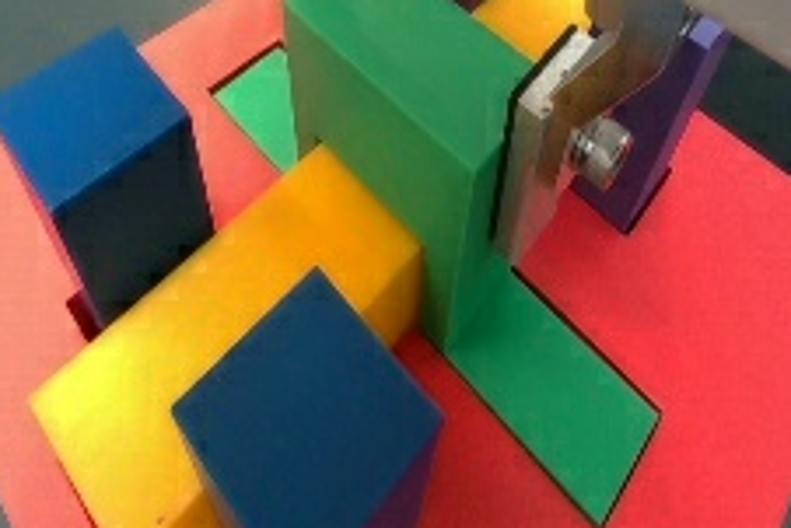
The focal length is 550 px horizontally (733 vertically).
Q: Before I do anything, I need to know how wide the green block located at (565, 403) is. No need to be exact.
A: About 3 cm
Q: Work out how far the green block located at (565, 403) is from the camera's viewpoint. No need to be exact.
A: About 14 cm
